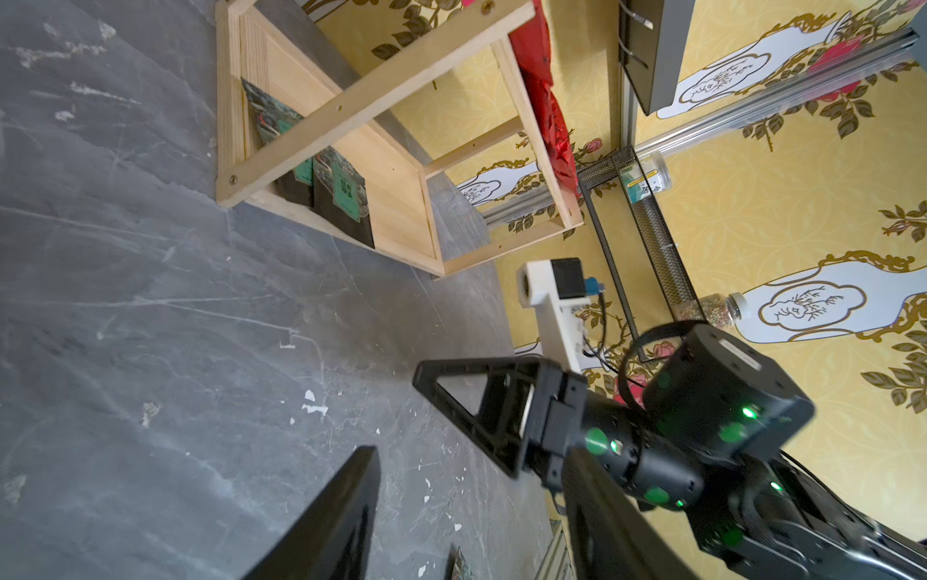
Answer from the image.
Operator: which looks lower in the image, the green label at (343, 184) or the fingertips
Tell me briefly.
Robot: The fingertips are lower in the image.
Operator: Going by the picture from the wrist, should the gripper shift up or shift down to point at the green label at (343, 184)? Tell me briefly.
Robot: It has to go up to point at the green label at (343, 184).
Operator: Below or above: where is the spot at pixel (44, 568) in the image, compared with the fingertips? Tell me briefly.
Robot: The spot at pixel (44, 568) appears below the fingertips in the image.
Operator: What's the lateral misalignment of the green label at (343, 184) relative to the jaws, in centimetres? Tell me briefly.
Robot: Looks like 11.9 centimetres left.
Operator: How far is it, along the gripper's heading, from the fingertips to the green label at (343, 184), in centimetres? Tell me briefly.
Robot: Looks like 25.9 centimetres.
